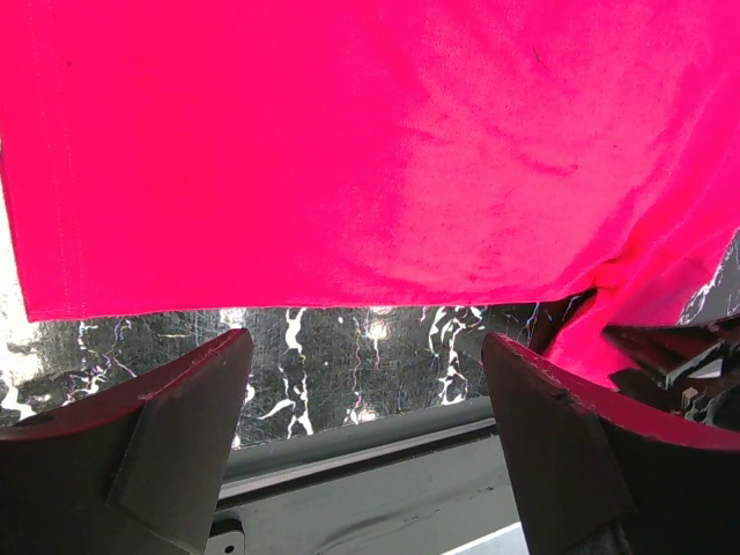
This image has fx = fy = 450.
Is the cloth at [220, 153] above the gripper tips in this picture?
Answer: Yes.
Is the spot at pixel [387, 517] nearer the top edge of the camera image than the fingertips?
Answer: No.
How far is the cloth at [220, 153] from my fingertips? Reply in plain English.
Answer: The gap from the gripper tips to the cloth is around 11.7cm.
